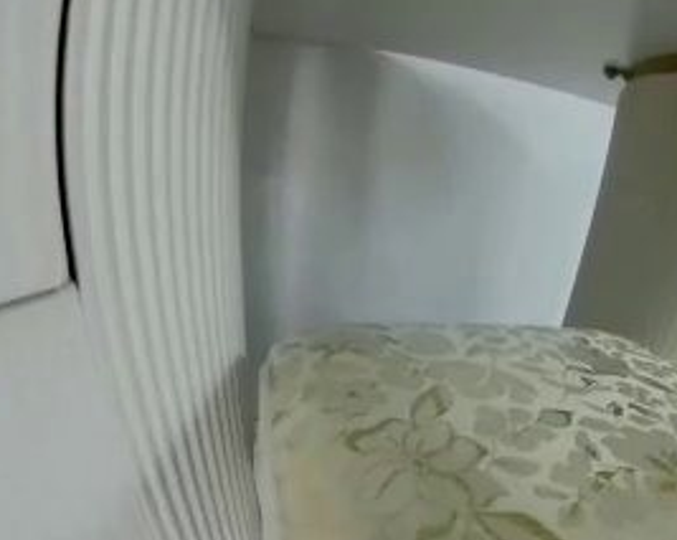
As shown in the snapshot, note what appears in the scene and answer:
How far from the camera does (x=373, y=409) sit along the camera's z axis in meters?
0.12

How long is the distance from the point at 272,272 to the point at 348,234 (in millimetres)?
136

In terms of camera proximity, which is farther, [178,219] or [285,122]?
[285,122]

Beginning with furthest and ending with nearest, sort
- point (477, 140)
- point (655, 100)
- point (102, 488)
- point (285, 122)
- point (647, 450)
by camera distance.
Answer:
point (477, 140) > point (285, 122) > point (655, 100) > point (102, 488) > point (647, 450)

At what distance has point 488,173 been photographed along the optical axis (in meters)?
0.70

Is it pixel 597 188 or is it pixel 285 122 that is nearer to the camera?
pixel 285 122

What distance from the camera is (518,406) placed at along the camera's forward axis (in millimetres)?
118

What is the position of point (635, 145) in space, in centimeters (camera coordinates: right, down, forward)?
(31.3, -16.5, 37.2)

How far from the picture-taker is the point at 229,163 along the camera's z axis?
9.95 inches

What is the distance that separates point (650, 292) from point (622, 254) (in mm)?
55

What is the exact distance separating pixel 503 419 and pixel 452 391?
0.02 m

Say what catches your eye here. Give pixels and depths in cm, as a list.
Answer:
- stool (518, 482): 9.0 cm

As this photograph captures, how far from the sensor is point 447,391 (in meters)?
0.13

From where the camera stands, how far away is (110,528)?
0.16m

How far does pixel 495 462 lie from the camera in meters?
0.10

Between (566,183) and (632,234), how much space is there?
43.6 centimetres

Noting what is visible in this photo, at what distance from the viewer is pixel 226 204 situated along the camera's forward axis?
255 millimetres

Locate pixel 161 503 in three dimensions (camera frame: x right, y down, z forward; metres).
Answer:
(-0.110, 0.125, 0.190)
